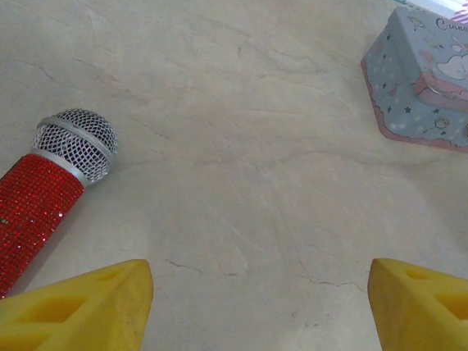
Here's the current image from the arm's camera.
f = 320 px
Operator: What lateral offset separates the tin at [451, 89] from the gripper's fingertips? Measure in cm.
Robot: 17.3 cm to the right
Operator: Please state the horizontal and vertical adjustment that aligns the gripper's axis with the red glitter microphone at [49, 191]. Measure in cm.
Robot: 12.0 cm to the left; 2.7 cm down
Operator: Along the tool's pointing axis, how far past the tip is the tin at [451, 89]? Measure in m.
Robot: 0.214 m
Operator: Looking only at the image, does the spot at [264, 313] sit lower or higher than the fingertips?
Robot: lower
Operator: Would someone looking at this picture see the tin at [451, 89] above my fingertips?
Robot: yes
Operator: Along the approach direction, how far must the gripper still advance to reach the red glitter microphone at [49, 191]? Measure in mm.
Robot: 88 mm
